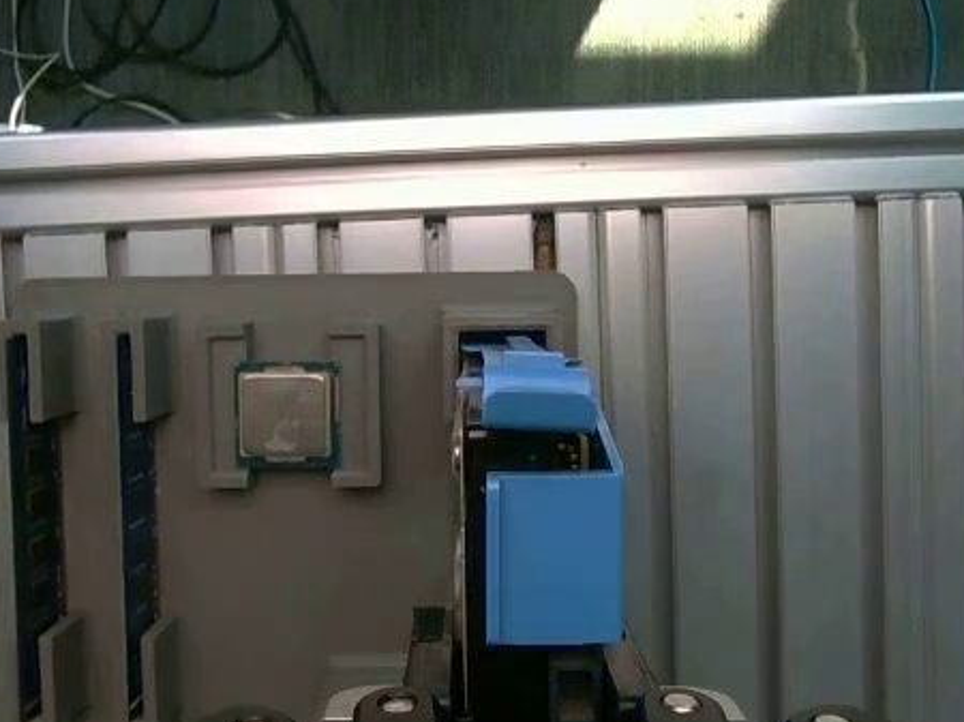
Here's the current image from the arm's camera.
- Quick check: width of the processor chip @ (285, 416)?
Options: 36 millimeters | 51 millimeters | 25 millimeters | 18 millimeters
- 36 millimeters
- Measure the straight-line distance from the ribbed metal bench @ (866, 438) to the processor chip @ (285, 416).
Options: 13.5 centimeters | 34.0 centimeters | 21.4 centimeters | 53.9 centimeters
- 21.4 centimeters
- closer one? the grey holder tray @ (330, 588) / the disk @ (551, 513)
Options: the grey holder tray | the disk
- the disk
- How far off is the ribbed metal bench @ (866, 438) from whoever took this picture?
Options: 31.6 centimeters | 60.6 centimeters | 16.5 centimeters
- 31.6 centimeters
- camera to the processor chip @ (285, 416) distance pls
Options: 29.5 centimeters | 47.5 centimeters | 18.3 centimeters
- 29.5 centimeters
